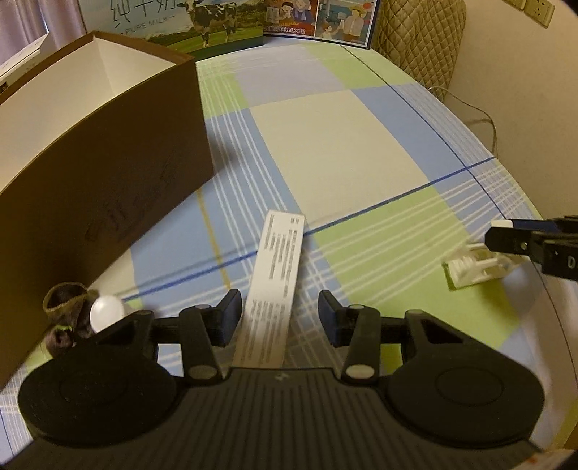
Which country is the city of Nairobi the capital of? Nairobi is the capital of Kenya.
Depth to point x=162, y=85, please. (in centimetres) ~12.6 centimeters
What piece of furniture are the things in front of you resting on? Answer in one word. Table
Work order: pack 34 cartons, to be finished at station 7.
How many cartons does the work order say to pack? The work order says to pack 34 cartons.
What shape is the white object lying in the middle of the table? Long and rectangular
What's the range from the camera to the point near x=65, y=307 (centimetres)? ~12.0 centimeters
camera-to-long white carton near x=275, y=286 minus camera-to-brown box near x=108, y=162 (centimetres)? ~4.1 centimeters
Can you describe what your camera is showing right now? Your black gripper is above a table with a checked cloth, with a slim white object in the middle, a brown open box on the left, and another black gripper holding something white on the right.
